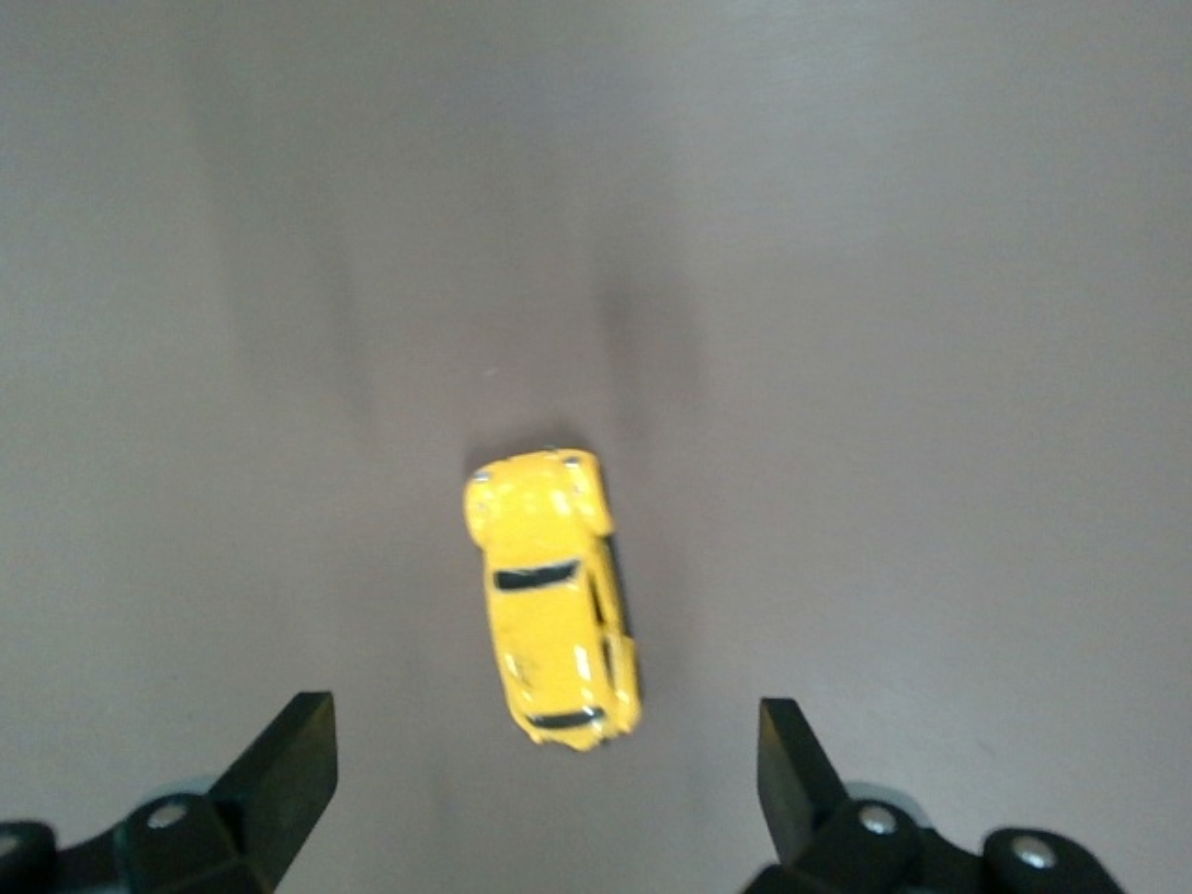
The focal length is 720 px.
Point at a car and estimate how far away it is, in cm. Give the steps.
Position in the image: (535, 507)
Edge pixels: (525, 455), (588, 747)
Size in pixels = √((588 − 525)² + (747 − 455)²) = 299 px
True size ≈ 9.9 cm
Depth = focal length × true size / size in pixels = 720 × 9.9 / 299 = 23.8 cm
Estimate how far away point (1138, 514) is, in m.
0.233
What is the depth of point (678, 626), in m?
0.256
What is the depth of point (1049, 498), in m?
0.236
